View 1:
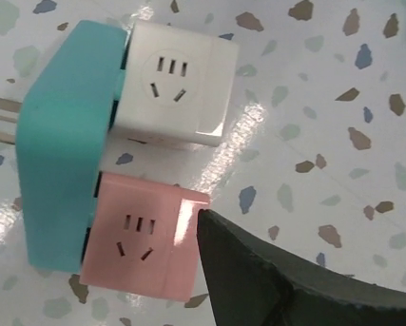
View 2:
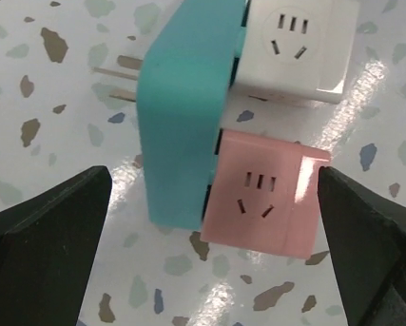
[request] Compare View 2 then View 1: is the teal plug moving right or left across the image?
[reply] Left
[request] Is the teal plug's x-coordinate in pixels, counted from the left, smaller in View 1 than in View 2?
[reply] Yes
